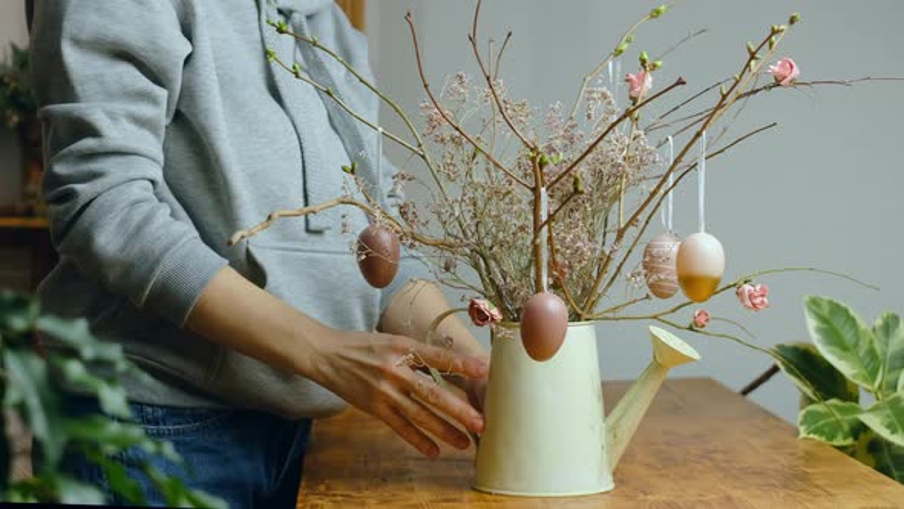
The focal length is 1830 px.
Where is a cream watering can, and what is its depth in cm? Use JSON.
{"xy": [561, 414], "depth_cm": 167.3}
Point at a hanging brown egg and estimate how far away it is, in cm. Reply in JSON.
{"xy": [544, 325], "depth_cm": 152.9}
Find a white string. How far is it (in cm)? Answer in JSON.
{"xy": [702, 183], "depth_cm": 160.2}
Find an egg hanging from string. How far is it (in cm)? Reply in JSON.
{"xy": [700, 249], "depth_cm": 158.5}
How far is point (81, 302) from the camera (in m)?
1.818
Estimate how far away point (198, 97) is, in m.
1.772
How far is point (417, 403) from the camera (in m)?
1.664
